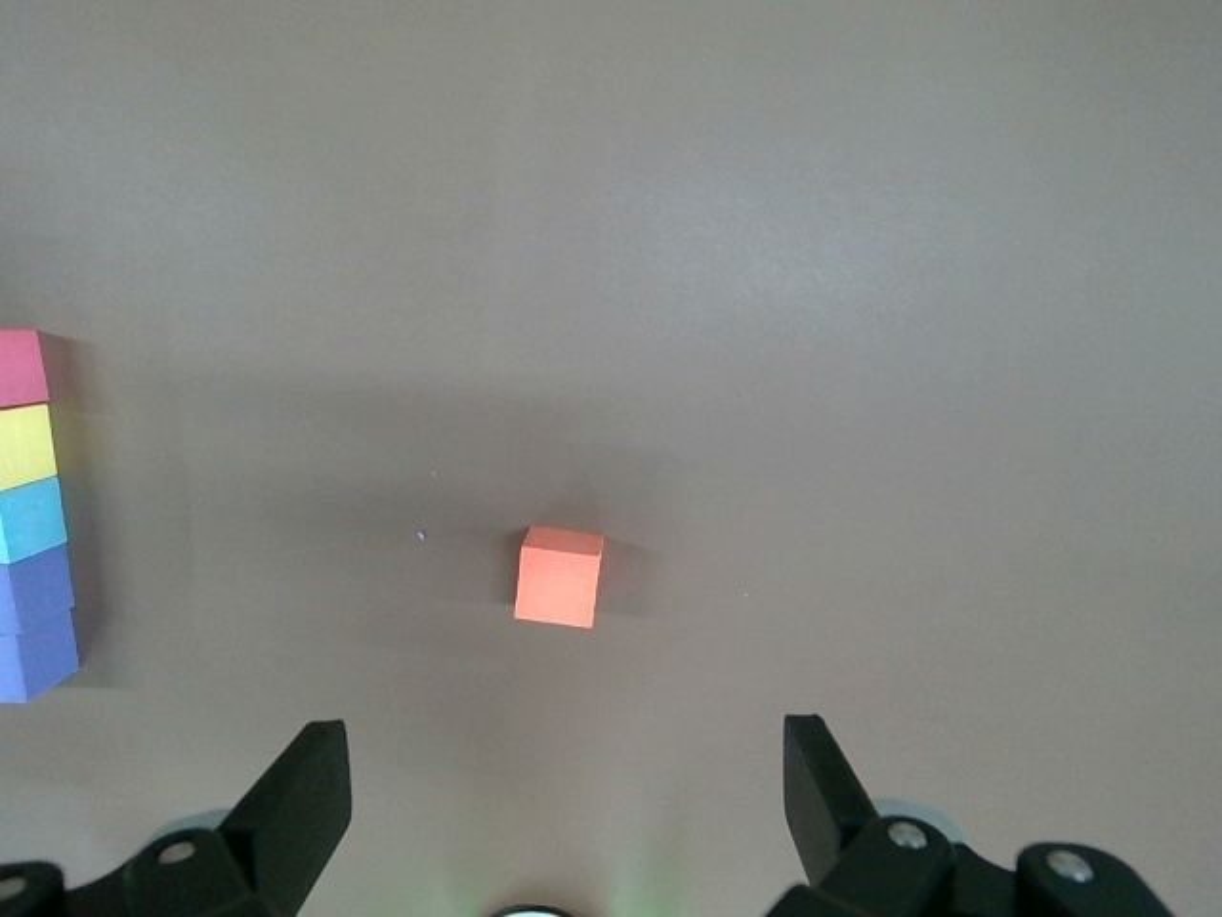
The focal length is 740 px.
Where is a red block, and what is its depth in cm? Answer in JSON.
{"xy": [23, 373], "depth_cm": 59.4}
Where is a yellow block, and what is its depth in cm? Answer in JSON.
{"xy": [27, 449], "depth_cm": 60.0}
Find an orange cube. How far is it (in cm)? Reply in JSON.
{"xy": [558, 572], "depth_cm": 57.3}
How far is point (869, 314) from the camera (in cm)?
58.3
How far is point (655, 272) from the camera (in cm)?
58.2
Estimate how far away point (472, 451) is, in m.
0.62
